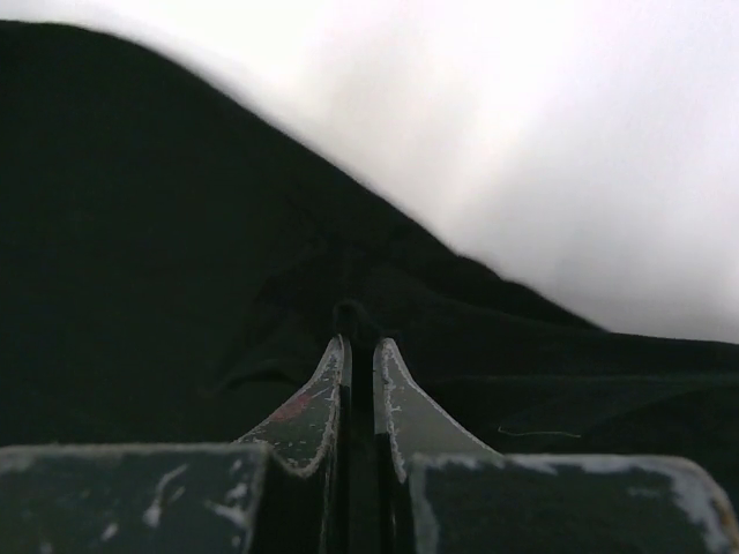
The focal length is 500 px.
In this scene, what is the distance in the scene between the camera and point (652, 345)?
0.775ft

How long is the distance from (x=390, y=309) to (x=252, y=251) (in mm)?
81

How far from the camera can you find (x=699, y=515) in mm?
31

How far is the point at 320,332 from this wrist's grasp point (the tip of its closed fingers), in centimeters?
12.5

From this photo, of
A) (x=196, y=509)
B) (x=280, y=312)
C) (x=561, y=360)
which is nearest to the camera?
(x=196, y=509)

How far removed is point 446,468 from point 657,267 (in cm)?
25.3

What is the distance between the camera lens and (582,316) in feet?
0.821

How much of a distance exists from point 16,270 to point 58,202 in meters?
0.049

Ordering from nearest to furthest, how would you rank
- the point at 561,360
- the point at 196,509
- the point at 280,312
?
the point at 196,509
the point at 561,360
the point at 280,312

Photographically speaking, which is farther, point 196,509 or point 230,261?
point 230,261

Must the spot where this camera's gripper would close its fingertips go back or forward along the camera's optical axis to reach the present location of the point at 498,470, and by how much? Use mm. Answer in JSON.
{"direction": "back", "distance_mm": 116}

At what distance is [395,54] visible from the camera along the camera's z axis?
25.9 cm

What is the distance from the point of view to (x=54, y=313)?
0.292 metres

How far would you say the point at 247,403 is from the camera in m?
0.277

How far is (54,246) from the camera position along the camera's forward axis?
290mm

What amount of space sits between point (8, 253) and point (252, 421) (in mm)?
176

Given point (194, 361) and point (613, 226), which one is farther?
point (194, 361)

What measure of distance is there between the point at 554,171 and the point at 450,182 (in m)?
0.052

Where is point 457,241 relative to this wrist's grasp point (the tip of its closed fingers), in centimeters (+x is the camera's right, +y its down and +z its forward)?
(4.6, -4.0, 11.0)

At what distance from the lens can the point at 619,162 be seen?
246 mm

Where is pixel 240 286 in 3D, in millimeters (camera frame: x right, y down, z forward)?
(-70, 5, 273)

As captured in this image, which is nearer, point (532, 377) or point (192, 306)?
point (532, 377)

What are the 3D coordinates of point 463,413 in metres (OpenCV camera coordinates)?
(0.048, 0.070, 0.253)

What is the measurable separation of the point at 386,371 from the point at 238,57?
225 mm

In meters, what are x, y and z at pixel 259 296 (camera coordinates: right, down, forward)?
(-0.060, 0.010, 0.272)

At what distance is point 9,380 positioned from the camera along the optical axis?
0.299 m

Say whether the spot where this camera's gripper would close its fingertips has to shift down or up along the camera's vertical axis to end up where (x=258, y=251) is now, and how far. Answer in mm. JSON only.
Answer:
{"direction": "up", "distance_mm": 35}
